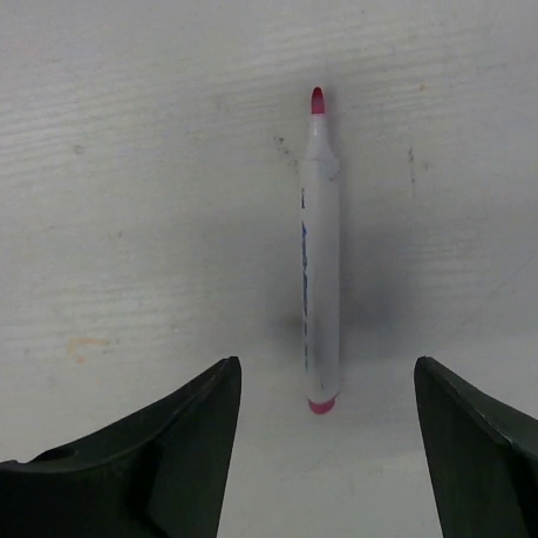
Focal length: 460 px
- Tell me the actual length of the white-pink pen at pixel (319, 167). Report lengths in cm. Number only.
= 11.2
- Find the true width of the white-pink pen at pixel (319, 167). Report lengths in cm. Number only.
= 1.2
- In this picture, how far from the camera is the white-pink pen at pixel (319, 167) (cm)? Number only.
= 14.6
